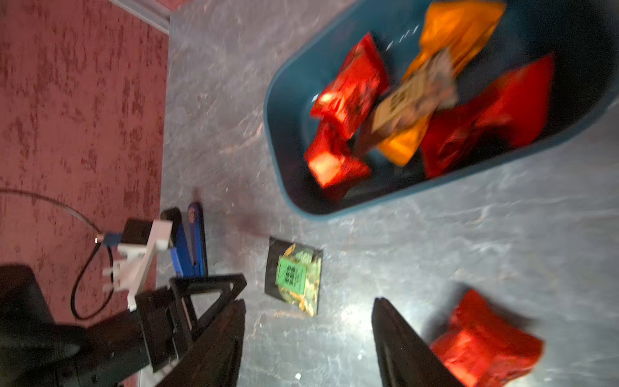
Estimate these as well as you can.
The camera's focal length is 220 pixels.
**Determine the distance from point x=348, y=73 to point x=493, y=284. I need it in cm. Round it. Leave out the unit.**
22

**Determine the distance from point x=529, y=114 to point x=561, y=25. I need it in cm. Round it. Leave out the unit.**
6

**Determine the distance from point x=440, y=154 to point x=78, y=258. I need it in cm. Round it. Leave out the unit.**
66

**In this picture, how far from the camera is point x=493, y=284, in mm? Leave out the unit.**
189

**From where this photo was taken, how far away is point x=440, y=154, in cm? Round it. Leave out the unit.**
19

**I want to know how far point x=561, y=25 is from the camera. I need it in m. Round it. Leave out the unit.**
0.15

